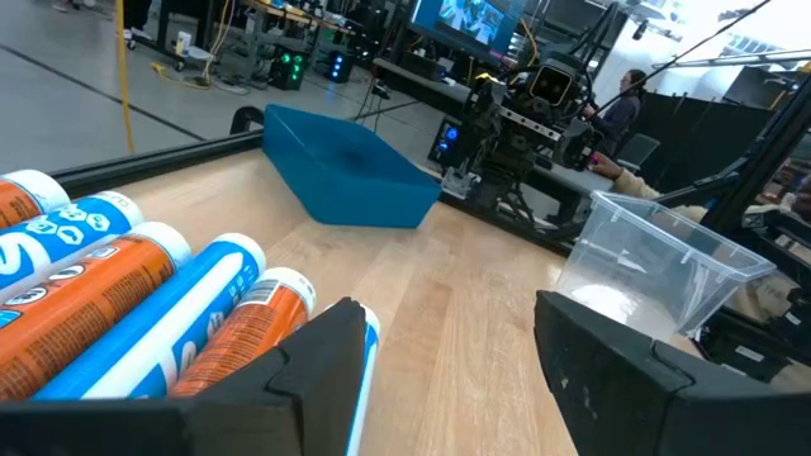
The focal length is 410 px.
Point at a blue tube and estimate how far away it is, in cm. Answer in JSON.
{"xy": [131, 366], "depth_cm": 19.7}
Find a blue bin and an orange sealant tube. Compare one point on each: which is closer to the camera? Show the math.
Blue bin: pixel (359, 185), depth ~ 47.5 cm
Orange sealant tube: pixel (63, 314), depth ~ 20.5 cm
Comparison: 20.5 < 47.5
Closer: orange sealant tube
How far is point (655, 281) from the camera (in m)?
0.463
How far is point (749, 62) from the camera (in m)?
3.722
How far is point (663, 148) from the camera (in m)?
3.191
